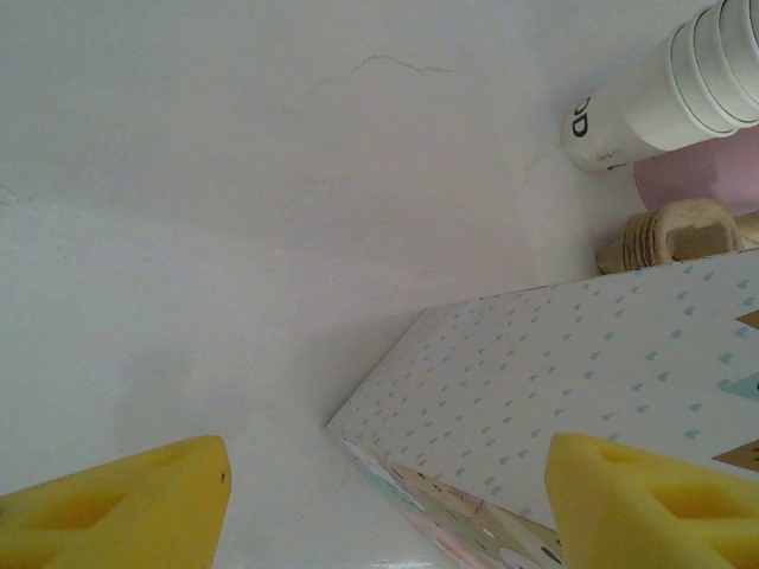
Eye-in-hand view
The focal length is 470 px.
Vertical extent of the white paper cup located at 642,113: 103 millimeters
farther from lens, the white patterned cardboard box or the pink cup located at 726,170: the pink cup
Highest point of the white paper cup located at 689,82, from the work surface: 120 millimeters
